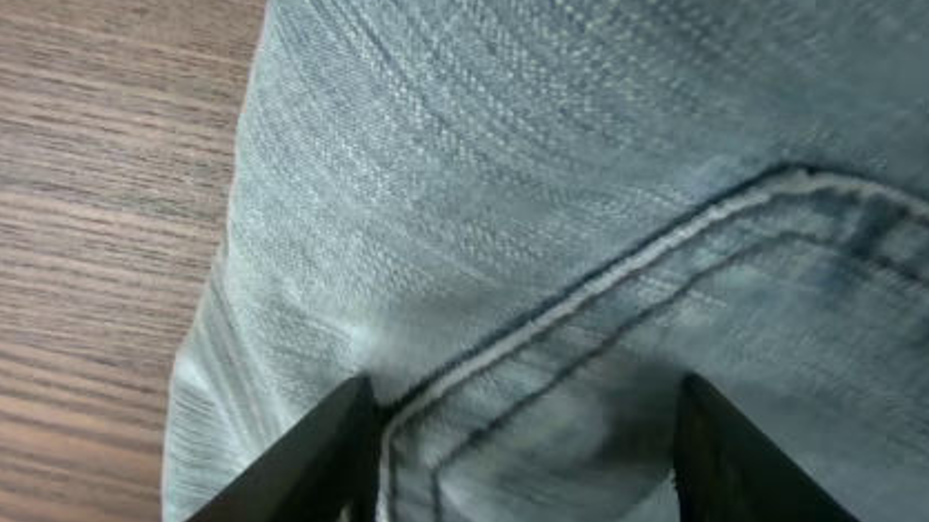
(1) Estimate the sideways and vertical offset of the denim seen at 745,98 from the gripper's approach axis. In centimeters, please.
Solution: right: 3.4 centimeters, up: 3.1 centimeters
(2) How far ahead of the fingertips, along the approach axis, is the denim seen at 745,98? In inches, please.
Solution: 1.4 inches
